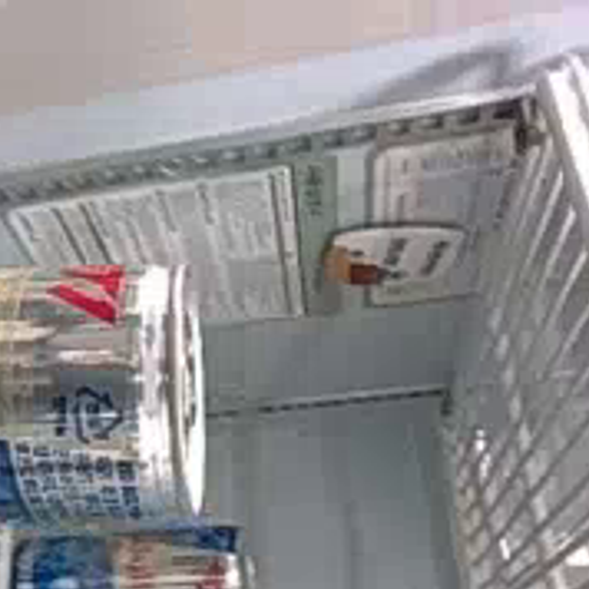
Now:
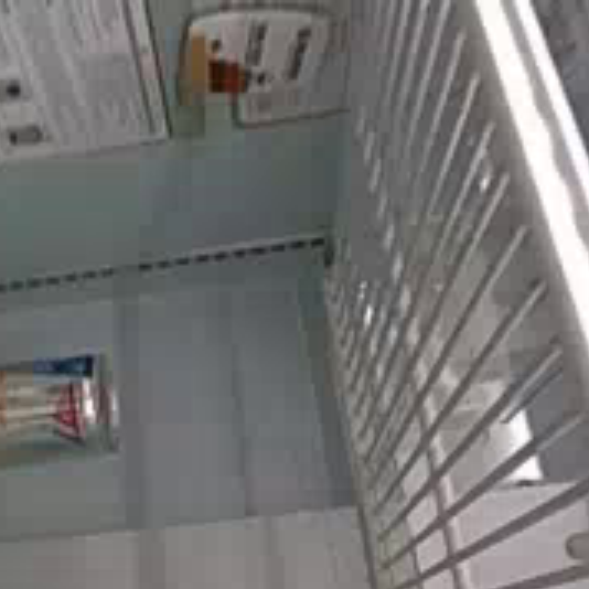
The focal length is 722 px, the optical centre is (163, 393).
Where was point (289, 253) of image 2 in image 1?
[405, 401]
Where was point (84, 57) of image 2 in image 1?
[234, 260]
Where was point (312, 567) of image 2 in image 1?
out of view
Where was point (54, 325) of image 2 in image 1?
hidden
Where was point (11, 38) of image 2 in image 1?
[171, 246]
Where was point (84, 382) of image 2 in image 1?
[228, 556]
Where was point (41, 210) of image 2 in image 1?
hidden
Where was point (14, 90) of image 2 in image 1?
hidden
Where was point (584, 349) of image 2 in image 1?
out of view
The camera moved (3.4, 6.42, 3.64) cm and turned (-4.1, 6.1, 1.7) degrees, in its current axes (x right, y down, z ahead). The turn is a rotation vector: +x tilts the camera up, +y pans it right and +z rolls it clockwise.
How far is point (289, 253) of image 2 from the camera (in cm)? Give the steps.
Same point in image 1: (405, 401)
Lens distortion: small
With the camera's turn undone = (405, 401) rotated by (4.1, -6.1, -1.7) degrees = (322, 344)
Disparity in y = 344 − 253 = 91 px
Pixels from centre = 344 − 393 = -49 px
Depth = (focal length × move down − pixels from centre × move ahead) ÷ disparity = (722 × 6.42 − (-49) × 3.64) ÷ 91 = (4635.24 − (-178.36)) ÷ 91 = 4813.6 ÷ 91 = 52.9 cm
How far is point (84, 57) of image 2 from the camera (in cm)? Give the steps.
Same point in image 1: (234, 260)
Lens distortion: small
With the camera's turn undone = (234, 260) rotated by (4.1, -6.1, -1.7) degrees = (153, 206)
Disparity in y = 206 − 57 = 149 px
Pixels from centre = 206 − 393 = -187 px
Depth = (focal length × move down − pixels from centre × move ahead) ÷ disparity = (722 × 6.42 − (-187) × 3.64) ÷ 149 = (4635.24 − (-680.68)) ÷ 149 = 5315.92 ÷ 149 = 35.7 cm
